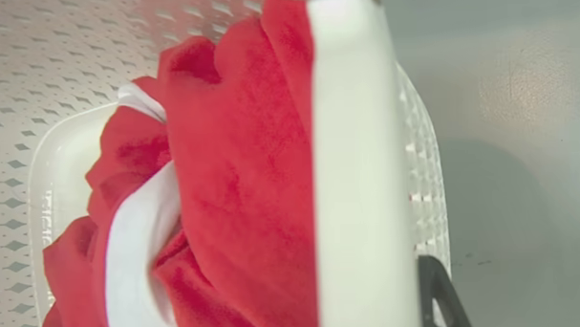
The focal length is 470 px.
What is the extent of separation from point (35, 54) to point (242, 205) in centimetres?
16.2

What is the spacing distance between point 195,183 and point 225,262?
2.5 centimetres

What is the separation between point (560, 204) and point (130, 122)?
10.72 inches

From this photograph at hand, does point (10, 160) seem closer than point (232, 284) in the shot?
No

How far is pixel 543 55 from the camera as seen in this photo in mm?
315

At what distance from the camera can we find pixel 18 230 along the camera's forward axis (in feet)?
0.943

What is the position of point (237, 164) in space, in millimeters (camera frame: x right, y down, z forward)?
(-14, 1, 147)

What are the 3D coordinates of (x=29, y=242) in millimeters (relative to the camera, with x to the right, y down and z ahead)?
(-136, 44, 288)

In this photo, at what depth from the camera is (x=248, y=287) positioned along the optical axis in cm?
13.7

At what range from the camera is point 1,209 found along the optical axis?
0.286 metres

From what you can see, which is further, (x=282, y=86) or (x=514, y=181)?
(x=514, y=181)

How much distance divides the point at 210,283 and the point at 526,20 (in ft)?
0.951

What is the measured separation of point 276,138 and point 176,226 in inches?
1.85

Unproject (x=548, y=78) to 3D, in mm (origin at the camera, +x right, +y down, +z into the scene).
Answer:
(177, -63, 312)

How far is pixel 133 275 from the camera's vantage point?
0.157 m

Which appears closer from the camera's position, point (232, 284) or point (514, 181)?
point (232, 284)

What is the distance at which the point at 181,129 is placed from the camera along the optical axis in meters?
0.154

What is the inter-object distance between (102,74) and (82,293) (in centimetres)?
11.6

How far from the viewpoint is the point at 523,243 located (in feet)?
1.005

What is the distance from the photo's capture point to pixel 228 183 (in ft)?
0.480

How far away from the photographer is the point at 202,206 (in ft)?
0.478
